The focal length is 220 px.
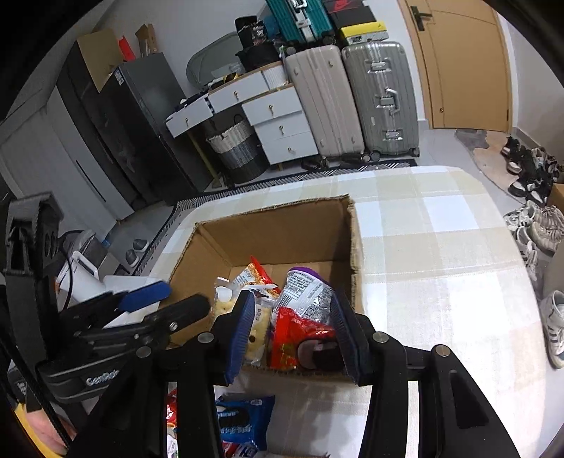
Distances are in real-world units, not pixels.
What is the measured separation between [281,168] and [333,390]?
1857 mm

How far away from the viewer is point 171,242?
521mm

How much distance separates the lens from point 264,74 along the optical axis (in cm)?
104.7

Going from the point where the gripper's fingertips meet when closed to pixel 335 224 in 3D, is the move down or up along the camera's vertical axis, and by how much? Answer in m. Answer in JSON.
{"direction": "up", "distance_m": 0.058}

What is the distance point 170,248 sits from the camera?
49.9 cm

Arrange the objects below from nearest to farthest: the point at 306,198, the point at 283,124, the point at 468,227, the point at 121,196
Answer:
the point at 468,227
the point at 306,198
the point at 283,124
the point at 121,196

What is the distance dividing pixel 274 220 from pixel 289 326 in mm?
120

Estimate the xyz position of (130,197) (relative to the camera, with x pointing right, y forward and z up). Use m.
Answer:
(-2.179, 2.267, 0.622)

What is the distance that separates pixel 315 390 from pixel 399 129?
144.6 cm

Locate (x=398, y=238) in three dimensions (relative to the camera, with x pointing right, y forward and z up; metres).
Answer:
(0.155, 0.290, 0.008)

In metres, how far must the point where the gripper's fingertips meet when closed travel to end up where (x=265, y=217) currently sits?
0.141

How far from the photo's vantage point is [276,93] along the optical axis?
116.2 centimetres

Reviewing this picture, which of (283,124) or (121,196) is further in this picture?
(121,196)

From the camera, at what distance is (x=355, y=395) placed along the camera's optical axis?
0.580ft

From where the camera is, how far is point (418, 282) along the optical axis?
0.235 m

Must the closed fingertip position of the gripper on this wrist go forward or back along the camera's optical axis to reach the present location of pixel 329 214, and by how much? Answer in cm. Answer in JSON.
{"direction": "forward", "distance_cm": 10.0}

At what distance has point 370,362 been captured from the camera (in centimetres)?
6.7

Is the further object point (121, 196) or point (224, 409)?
point (121, 196)

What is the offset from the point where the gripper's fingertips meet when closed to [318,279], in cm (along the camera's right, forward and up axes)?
(2.9, 11.3, -0.3)

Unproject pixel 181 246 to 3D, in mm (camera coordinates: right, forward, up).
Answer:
(-276, 488, -5)

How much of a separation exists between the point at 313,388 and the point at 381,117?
1408 millimetres

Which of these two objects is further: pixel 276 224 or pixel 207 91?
pixel 207 91

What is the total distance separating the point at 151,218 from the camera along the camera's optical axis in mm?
2106

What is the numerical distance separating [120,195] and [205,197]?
1.559 meters

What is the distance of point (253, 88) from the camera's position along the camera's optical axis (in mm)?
1132

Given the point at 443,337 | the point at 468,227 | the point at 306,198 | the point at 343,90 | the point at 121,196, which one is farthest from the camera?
the point at 121,196

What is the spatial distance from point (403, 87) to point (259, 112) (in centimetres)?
95.9
